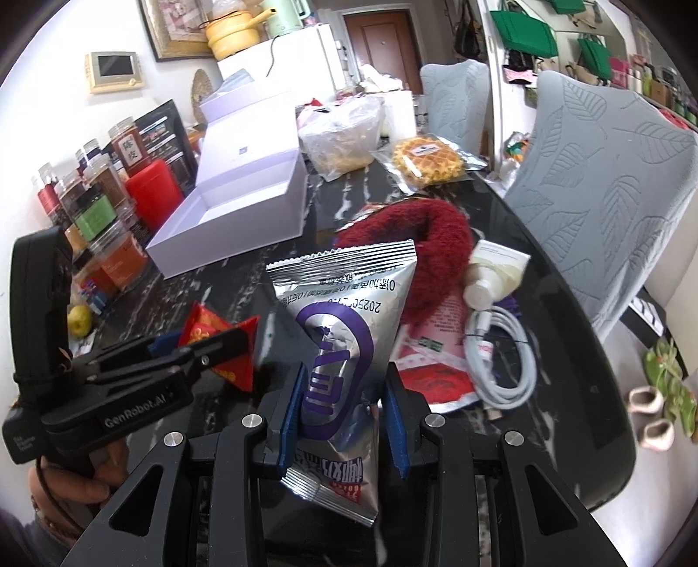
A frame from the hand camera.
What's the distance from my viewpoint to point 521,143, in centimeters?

138.9 cm

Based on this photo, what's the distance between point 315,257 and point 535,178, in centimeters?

58.2 cm

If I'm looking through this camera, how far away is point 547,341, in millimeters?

152 mm

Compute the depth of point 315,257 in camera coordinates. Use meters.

0.109 m

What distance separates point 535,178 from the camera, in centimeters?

42.6 cm

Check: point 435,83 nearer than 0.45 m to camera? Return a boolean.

false

